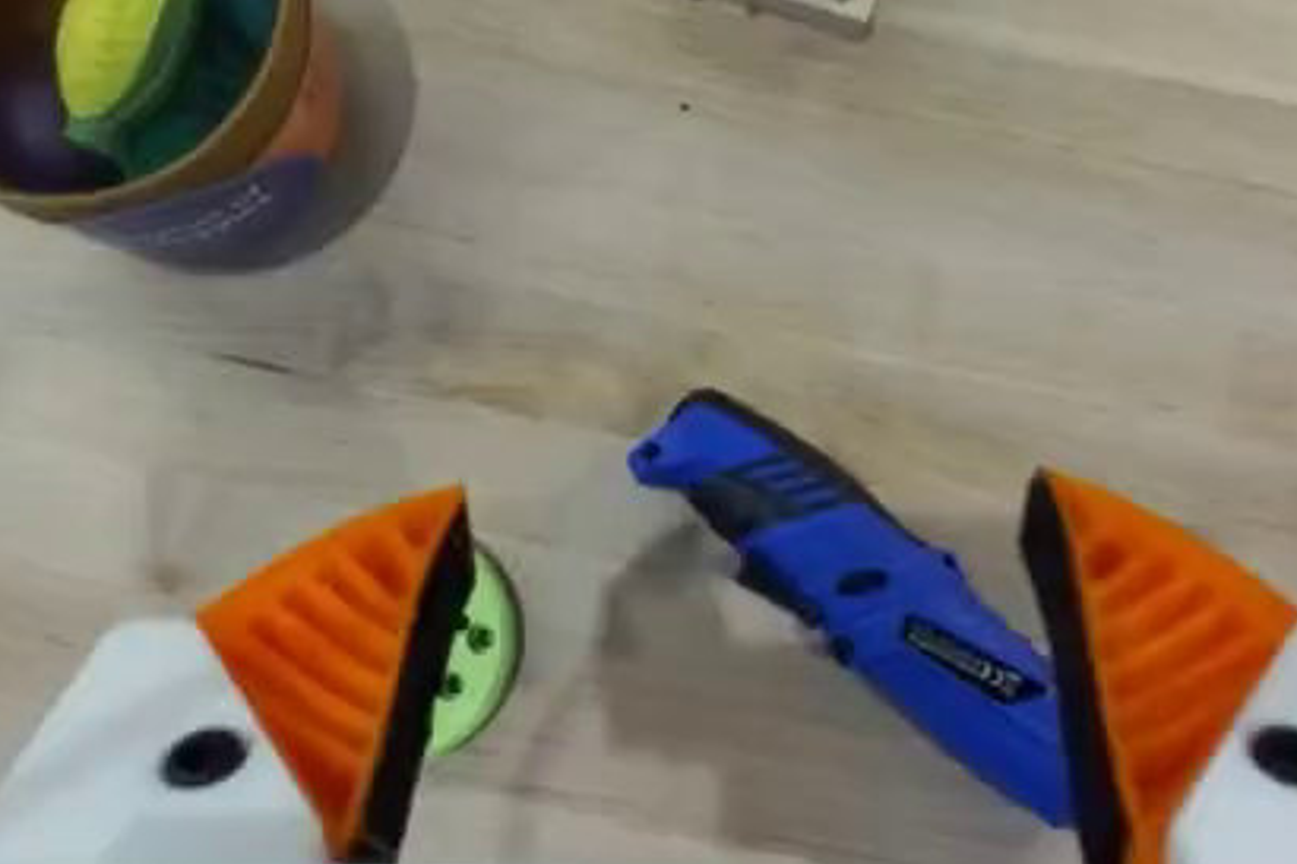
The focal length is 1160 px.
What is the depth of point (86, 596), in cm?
42.6
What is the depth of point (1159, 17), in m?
0.462
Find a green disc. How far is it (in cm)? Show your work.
Position in the image: (488, 640)
Opposite edges: (459, 745), (505, 577)
Size in the image = sqrt((505 - 459)^2 + (745 - 577)^2) = 174 px
Real size: about 6.0 cm
Distance from the camera = focal length * real size / size in the image = 1160 * 6.0 / 174 = 40.0 cm
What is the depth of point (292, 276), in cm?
44.4
